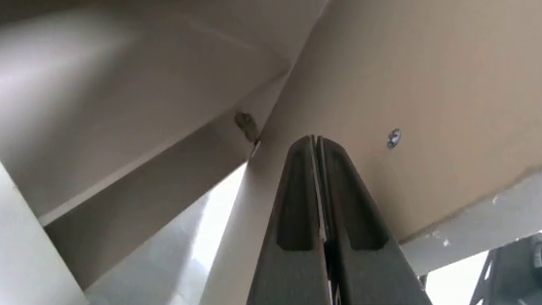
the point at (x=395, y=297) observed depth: 6 centimetres
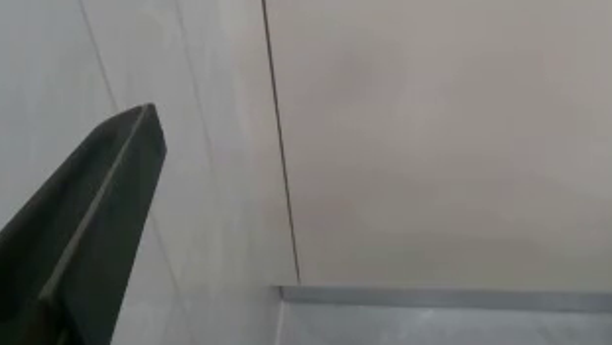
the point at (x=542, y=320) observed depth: 81 centimetres
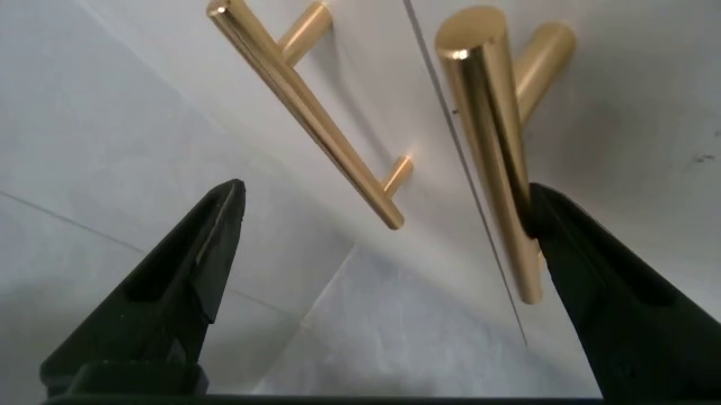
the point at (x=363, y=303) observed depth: 83 centimetres
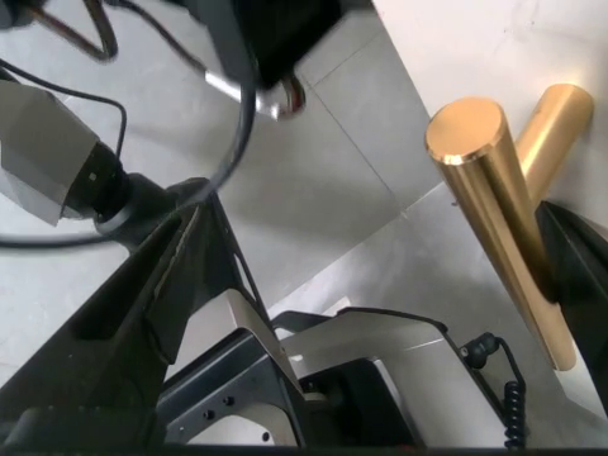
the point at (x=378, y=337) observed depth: 55 centimetres
